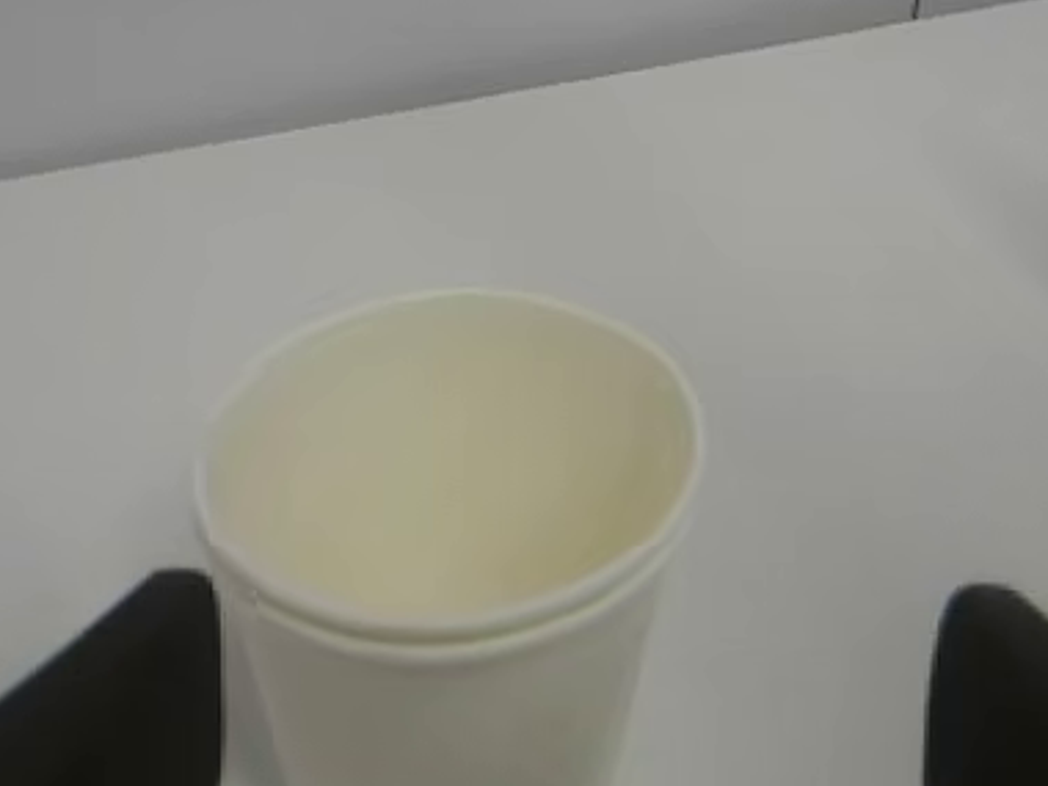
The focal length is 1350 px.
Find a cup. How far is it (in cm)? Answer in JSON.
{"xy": [445, 478], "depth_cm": 22.9}
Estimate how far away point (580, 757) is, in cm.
19.3
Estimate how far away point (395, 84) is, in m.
0.487
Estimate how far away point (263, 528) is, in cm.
19.3
